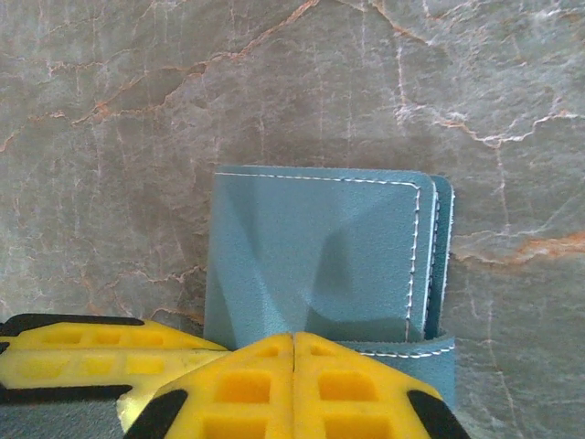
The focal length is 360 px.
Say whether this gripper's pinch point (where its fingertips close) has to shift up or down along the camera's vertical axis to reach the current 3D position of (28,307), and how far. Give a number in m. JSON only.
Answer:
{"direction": "down", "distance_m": 0.020}

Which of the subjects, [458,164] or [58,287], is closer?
[458,164]

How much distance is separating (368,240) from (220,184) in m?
0.053

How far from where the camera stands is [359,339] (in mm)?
92

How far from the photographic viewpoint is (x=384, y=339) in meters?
0.089

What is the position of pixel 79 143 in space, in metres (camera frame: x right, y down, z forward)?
(-0.114, -0.039, 0.188)

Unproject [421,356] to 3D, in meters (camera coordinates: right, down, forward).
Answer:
(0.030, 0.034, 0.086)

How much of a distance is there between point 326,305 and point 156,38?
0.457ft

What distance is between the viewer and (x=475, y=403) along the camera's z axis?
9.5 centimetres

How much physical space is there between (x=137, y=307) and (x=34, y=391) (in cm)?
8.8

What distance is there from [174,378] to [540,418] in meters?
0.093

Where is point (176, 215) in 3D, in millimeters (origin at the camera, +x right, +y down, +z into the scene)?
(-51, 0, 151)

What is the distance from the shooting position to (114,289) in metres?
0.173

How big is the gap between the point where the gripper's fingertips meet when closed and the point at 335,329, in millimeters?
12

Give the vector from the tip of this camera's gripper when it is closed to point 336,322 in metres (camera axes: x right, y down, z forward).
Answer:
(0.010, -0.007, 0.002)

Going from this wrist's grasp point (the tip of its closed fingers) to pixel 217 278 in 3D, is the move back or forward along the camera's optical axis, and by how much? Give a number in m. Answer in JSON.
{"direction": "forward", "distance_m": 0.027}

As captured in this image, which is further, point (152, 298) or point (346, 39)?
point (152, 298)

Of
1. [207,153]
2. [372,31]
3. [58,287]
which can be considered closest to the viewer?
[372,31]

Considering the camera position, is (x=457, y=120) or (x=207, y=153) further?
(x=207, y=153)

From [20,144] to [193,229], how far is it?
0.156 metres

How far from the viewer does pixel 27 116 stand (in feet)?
0.705

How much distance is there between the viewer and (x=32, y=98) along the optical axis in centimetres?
21.2

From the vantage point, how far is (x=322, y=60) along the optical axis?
11.8 centimetres

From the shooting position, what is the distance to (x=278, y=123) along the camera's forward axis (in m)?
0.126

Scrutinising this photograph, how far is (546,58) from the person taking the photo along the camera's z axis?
8.8cm

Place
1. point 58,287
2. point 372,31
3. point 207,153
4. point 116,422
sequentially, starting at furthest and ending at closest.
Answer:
point 58,287
point 207,153
point 372,31
point 116,422
